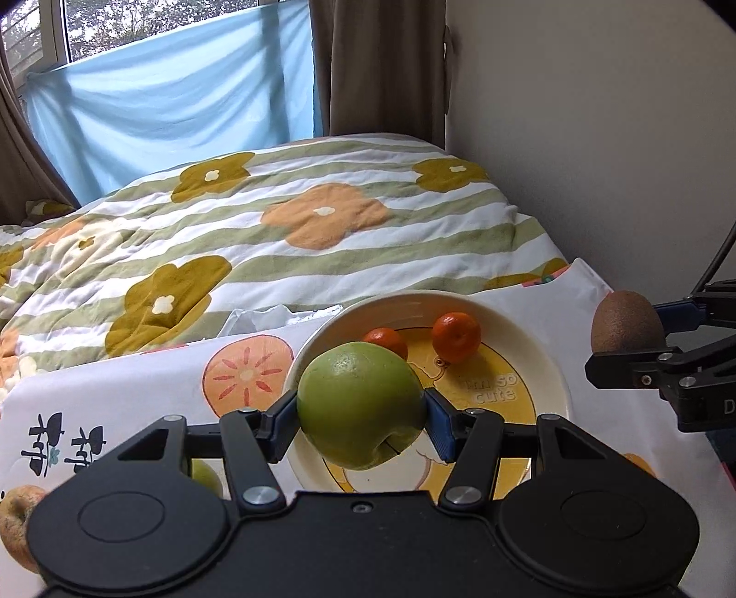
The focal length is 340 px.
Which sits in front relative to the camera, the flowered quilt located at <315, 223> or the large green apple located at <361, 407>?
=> The large green apple
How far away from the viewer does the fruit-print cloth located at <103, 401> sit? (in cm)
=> 24.7 cm
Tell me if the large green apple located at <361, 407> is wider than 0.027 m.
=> Yep
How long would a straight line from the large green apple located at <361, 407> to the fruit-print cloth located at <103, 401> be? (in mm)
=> 278 mm
